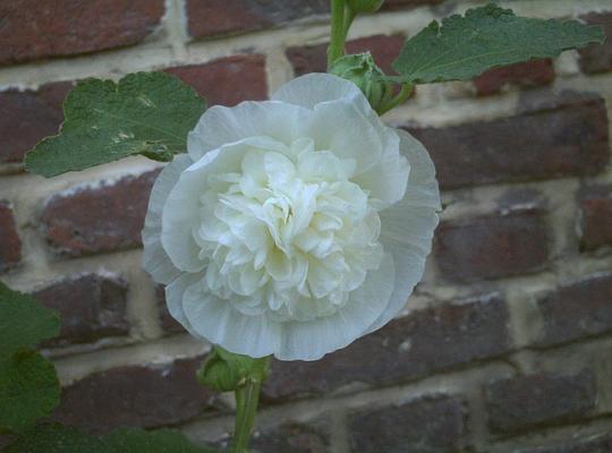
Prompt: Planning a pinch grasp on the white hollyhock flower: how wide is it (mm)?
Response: It measures about 109 mm.

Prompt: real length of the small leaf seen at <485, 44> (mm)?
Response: Around 82 mm long.

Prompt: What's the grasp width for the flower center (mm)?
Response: It measures about 63 mm.

